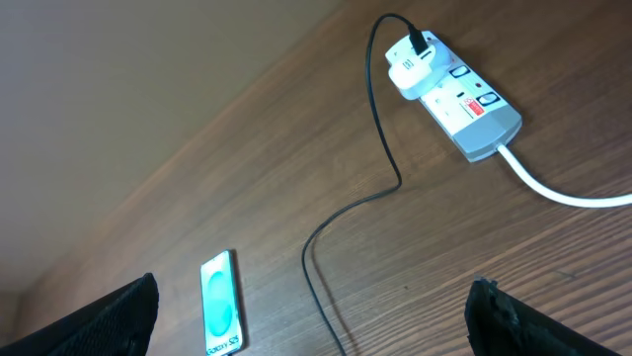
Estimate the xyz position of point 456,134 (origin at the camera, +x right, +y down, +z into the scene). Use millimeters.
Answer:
(158, -46, 351)

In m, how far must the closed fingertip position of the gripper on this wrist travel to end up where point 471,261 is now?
0.276

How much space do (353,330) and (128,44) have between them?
56.2 centimetres

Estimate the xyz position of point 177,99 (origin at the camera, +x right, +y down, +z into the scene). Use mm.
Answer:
(-272, -155, 640)

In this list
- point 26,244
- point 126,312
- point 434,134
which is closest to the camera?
point 126,312

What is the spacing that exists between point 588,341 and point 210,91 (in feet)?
2.222

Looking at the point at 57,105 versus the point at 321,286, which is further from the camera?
the point at 57,105

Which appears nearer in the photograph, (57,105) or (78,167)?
(57,105)

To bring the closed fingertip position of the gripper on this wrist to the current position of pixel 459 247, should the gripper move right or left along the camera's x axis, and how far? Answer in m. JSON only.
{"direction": "right", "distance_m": 0.151}

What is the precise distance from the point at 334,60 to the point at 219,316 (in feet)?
1.463

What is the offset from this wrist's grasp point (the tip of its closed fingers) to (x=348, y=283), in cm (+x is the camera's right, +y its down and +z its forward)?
(4.2, 9.1, 28.5)

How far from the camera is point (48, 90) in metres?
0.547

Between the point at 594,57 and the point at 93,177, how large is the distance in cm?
87.7

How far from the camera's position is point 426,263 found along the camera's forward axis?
0.339 m

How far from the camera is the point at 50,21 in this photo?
478mm

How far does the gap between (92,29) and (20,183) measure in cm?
39.1

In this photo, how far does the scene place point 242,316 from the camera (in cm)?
44.4

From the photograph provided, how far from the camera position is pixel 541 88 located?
0.343m

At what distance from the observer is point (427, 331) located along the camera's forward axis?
314 millimetres

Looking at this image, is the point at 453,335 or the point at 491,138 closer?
the point at 453,335

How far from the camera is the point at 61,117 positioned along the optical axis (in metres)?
0.588

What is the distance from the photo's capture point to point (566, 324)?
261 mm

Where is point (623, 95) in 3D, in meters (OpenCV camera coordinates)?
(0.293, -0.077, 0.300)

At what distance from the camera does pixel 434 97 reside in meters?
0.383

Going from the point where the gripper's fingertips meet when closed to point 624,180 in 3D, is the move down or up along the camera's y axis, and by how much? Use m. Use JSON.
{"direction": "up", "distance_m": 0.032}

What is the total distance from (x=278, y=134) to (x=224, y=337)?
322 mm

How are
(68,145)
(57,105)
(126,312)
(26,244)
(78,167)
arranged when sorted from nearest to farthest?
(126,312) < (57,105) < (68,145) < (78,167) < (26,244)
